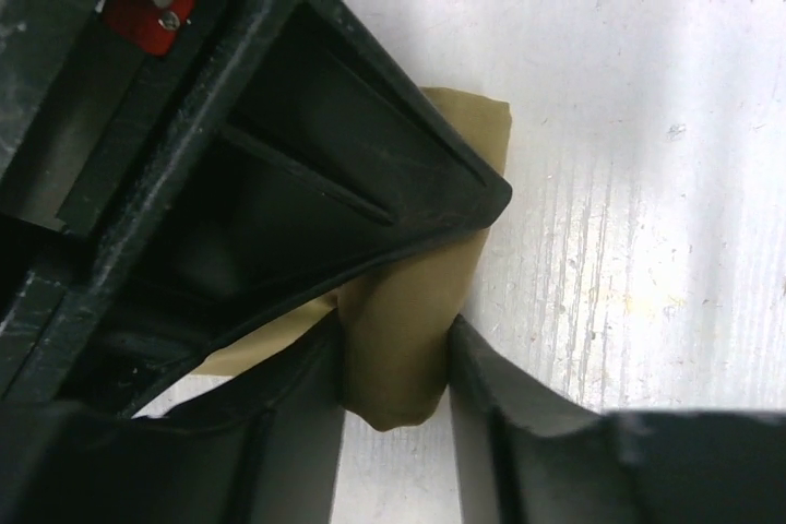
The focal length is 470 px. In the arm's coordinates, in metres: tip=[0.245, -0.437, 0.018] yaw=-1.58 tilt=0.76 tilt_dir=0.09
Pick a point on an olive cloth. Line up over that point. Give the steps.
Olive cloth: at (399, 305)
Spot straight below the gripper: (398, 321)
Offset right in the image: about 0.004 m
Offset up in the image: about 0.010 m
Image right, in the arm's axes = (cos(yaw), sin(yaw)) = (cos(-1.58), sin(-1.58)) = (-0.009, -1.000)
Image up, in the arm's axes = (-sin(yaw), cos(yaw)) = (1.000, -0.009)
Move = offset right * image right + offset up * image up = 0.004 * (-0.009, -1.000) + 0.010 * (1.000, -0.009) = (0.010, -0.004) m
Target = tip + move = (0.245, -0.437) + (0.010, -0.004) = (0.255, -0.441) m
Length of the move = sqrt(0.010^2 + (-0.004)^2) = 0.011 m
Lined up before the move (within 0.02 m)? 0.011 < 0.02, so yes
